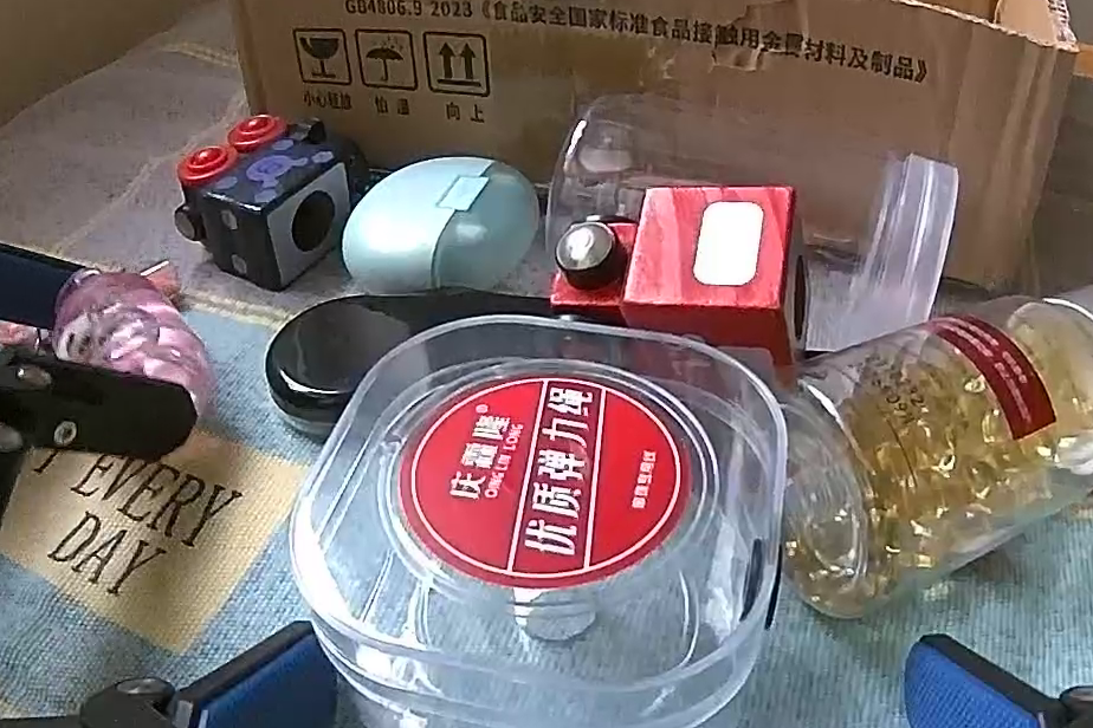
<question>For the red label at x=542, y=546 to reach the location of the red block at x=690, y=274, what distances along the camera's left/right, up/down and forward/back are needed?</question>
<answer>2.3 cm right; 4.3 cm up; 2.8 cm forward</answer>
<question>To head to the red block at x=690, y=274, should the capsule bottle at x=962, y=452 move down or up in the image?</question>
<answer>up</answer>
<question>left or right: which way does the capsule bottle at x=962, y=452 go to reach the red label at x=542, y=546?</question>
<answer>left</answer>
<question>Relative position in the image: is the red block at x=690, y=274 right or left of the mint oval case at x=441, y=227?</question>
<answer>right</answer>
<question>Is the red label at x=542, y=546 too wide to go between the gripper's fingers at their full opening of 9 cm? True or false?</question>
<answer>false</answer>
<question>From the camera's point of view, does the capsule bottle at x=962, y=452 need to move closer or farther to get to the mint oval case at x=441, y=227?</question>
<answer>farther</answer>
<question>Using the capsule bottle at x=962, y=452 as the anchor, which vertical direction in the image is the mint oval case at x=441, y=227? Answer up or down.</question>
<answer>up</answer>
